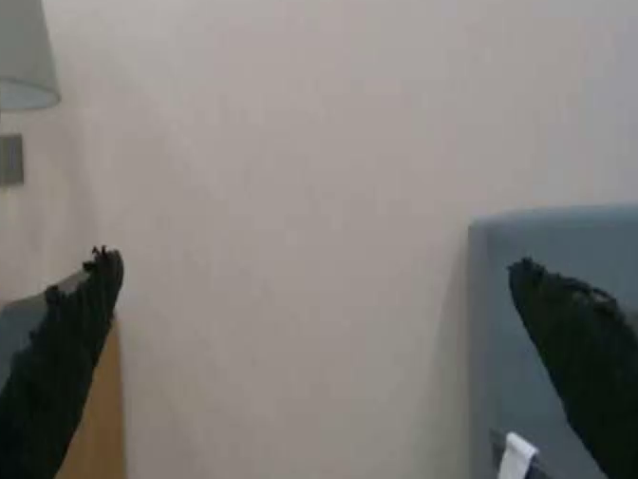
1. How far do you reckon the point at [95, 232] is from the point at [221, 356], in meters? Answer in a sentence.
In the real scene, the point at [95, 232] and the point at [221, 356] are separated by 0.381 m, point to point.
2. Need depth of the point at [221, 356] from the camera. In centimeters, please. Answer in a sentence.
Seen from the camera, the point at [221, 356] lies at a depth of 108.0 cm.
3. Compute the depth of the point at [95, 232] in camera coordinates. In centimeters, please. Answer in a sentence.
From where the picture was taken, the point at [95, 232] is about 107.0 cm away.
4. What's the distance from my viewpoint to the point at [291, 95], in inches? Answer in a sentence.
The depth of the point at [291, 95] is 43.1 in.
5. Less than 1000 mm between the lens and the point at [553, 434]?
yes
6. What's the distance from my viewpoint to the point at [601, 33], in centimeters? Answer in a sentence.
The camera is separated from the point at [601, 33] by 111.8 cm.
